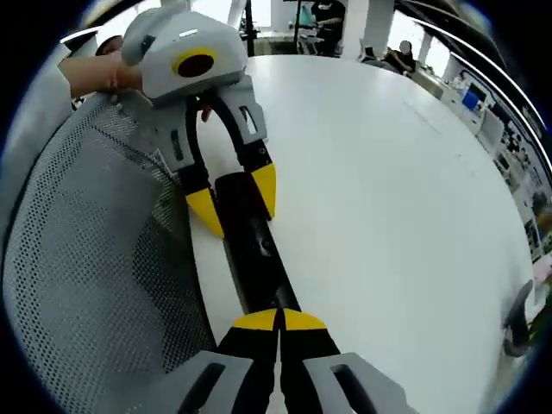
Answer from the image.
From the viewpoint of this photo, point column 323, row 310 is 132 mm away.
Point column 233, row 289 has a depth from the camera of 139 mm.
Point column 303, row 72 sits 377 mm from the camera.
From where the picture was taken, point column 372, row 238 is about 161 mm away.
Looking at point column 381, row 181 and point column 304, row 303, what sits nearer the lens is point column 304, row 303.
Along the camera's viewing axis, point column 384, row 355 is 108 mm out.
The actual distance between point column 381, row 181 and point column 323, row 310 is close to 165 mm.
